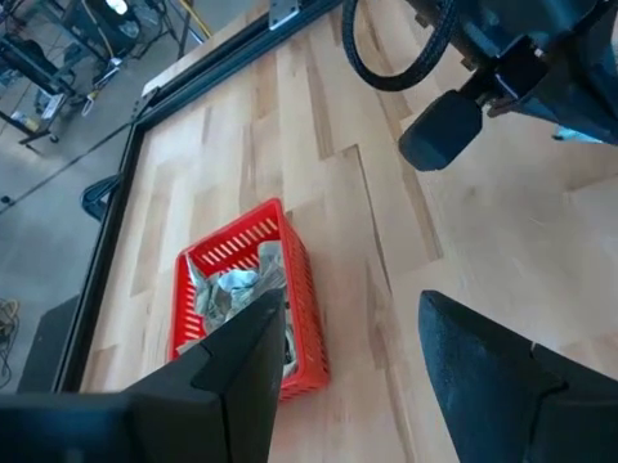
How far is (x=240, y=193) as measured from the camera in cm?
46.7

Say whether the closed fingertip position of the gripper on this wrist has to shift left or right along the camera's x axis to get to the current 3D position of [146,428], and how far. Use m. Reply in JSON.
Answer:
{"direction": "left", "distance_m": 0.026}

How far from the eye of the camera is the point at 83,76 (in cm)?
397.7

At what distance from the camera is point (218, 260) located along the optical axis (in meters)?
0.372

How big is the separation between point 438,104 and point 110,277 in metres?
0.456

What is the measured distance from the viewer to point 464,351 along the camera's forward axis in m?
0.079

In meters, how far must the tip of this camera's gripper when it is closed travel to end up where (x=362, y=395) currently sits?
0.188

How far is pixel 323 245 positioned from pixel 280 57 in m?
0.337

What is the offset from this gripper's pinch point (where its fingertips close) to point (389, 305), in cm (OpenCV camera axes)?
(4.6, 3.3, 18.8)

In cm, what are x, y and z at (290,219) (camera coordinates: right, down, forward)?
(-1.8, -1.2, 40.0)

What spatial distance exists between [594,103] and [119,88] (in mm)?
4061

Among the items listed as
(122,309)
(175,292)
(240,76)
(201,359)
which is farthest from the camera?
(240,76)

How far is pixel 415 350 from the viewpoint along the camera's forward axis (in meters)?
0.270

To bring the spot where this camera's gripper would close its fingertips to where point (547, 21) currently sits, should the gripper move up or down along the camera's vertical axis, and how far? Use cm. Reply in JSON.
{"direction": "up", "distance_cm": 13.1}

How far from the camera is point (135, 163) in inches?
25.77

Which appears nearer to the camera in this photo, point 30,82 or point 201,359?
point 201,359

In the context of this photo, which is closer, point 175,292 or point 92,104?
point 175,292

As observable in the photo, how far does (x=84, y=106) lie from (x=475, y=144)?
4.340 meters

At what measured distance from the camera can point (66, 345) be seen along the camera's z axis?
1.545 feet

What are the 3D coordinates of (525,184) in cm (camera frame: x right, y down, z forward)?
(15.1, -3.3, 28.6)

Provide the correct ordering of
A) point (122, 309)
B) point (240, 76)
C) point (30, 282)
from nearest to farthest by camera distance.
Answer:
1. point (122, 309)
2. point (240, 76)
3. point (30, 282)

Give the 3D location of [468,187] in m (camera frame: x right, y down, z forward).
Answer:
(0.119, -0.033, 0.311)

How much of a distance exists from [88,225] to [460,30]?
285.4 cm

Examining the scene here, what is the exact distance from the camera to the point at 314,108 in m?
0.471

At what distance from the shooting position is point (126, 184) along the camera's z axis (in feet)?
2.040
